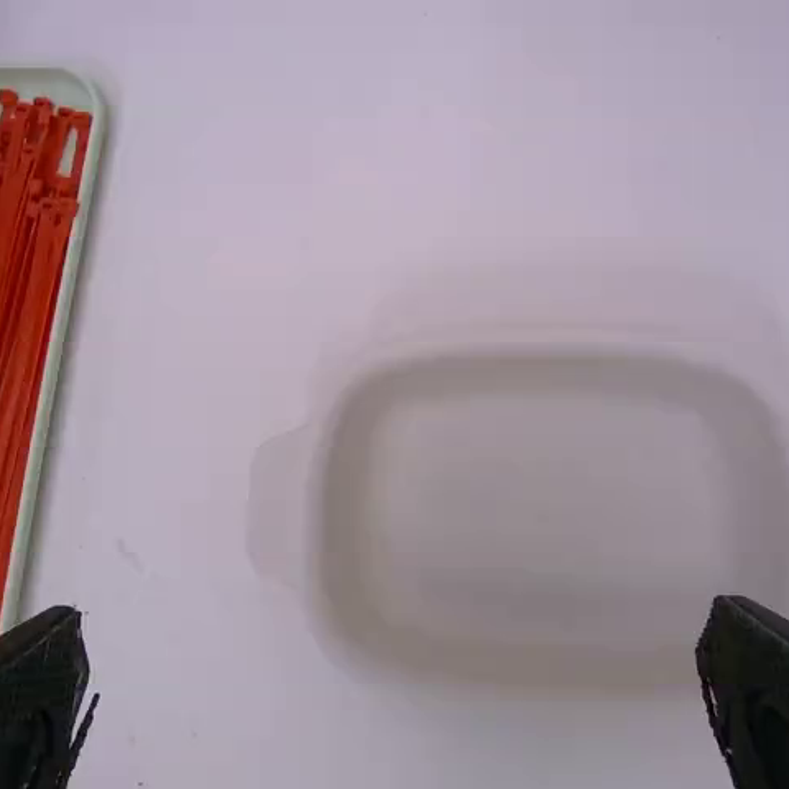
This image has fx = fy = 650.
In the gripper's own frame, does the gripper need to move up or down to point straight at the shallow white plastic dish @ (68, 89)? Up.
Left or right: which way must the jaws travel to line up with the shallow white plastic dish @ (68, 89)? Left.
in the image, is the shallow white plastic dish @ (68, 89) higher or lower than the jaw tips Higher.
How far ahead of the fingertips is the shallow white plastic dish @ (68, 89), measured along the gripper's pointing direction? 319 millimetres.
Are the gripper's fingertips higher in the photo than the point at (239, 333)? No.
